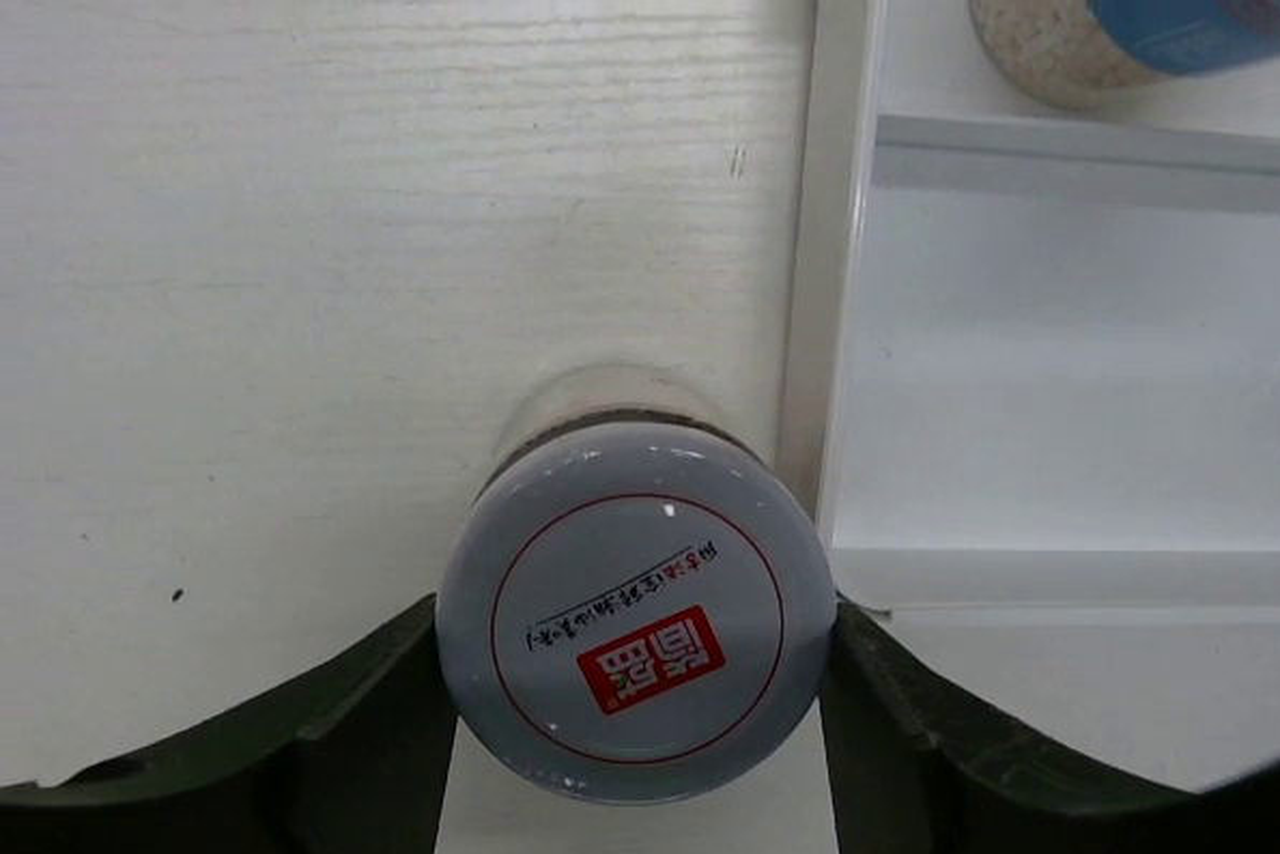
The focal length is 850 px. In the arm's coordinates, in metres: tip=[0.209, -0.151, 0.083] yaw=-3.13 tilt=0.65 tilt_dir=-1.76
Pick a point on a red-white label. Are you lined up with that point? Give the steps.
Red-white label: at (672, 650)
Spot straight below the gripper: (641, 619)
Error right in the image ≈ 0.003 m
Error up in the image ≈ 0.004 m
Image right, in the arm's axes = (cos(yaw), sin(yaw)) = (cos(-3.13), sin(-3.13)) = (-1.000, -0.012)
Image up, in the arm's axes = (-sin(yaw), cos(yaw)) = (0.012, -1.000)
Move = error right × image right + error up × image up = 0.003 × (-1.000, -0.012) + 0.004 × (0.012, -1.000) = (-0.003, -0.004) m
Target = tip + move = (0.209, -0.151) + (-0.003, -0.004) = (0.206, -0.155) m
Length of the move = √((-0.003)² + (-0.004)²) = 0.005 m
Lined up (within 0.02 m)? 0.005 < 0.02, so yes
